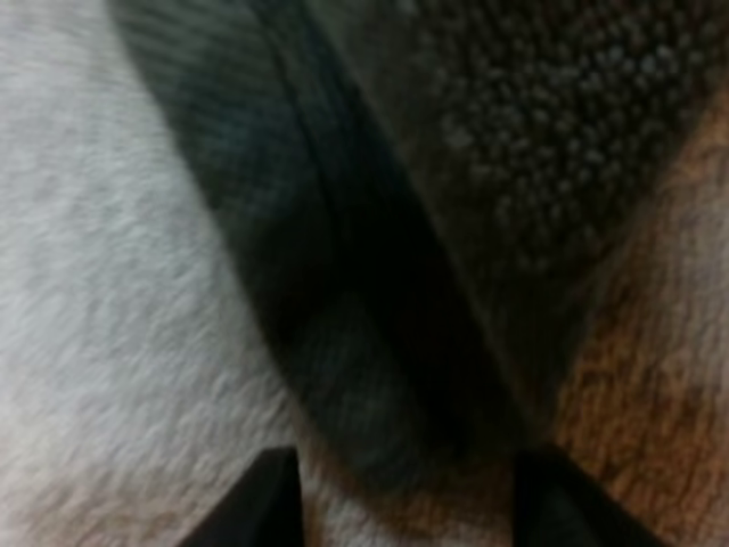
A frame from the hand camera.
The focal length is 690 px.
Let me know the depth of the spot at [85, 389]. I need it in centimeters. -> 13.1
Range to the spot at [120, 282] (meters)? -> 0.127
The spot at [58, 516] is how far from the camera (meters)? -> 0.136
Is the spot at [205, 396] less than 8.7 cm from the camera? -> No
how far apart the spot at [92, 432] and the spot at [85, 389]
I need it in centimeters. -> 0.9
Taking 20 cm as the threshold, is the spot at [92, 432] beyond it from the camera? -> No
